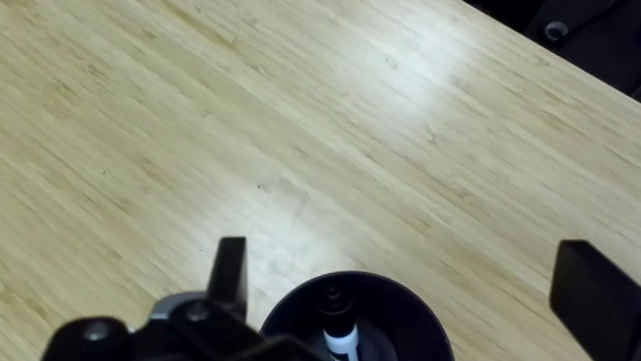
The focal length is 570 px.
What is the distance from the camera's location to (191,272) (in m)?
0.379

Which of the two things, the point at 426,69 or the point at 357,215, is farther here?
the point at 426,69

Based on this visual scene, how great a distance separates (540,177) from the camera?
39.6 centimetres

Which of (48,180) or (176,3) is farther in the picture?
(176,3)

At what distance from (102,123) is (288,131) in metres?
0.137

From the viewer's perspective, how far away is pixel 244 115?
1.353 ft

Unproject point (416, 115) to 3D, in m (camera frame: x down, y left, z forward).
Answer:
(-0.047, -0.068, 0.410)

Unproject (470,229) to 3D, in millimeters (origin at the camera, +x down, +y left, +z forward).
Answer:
(33, -101, 386)

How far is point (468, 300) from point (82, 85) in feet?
1.043

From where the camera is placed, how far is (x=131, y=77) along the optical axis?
0.423 meters

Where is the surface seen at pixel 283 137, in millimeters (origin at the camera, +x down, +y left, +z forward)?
(-31, 27, 407)

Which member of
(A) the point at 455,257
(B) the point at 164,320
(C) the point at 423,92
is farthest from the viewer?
(C) the point at 423,92

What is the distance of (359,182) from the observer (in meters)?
0.396

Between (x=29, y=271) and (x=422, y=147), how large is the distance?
0.938 feet

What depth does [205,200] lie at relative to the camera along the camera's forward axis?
1.292ft

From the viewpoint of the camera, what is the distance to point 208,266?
0.381 metres

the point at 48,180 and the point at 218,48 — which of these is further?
the point at 218,48

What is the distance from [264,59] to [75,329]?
344 millimetres

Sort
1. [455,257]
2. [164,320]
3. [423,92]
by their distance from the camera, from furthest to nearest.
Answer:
[423,92] > [455,257] > [164,320]

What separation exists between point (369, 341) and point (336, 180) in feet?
0.460

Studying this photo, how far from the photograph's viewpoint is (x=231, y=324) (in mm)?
110

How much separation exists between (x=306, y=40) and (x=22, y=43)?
221 millimetres

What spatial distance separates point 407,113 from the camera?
1.349ft
